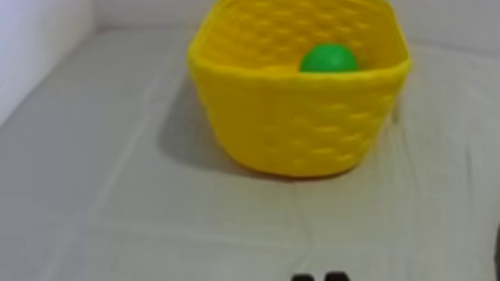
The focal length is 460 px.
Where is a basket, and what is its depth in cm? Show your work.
Position in the image: (298, 121)
Opposite edges: (194, 80), (403, 80)
Span in pixels = 403 - 194 = 209 px
Physical span ≈ 17.4 cm
Depth = focal length * physical span / span in pixels = 460 * 17.4 / 209 = 38.3 cm
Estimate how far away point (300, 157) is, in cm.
40.2
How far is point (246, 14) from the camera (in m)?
0.488
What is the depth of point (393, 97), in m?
0.381
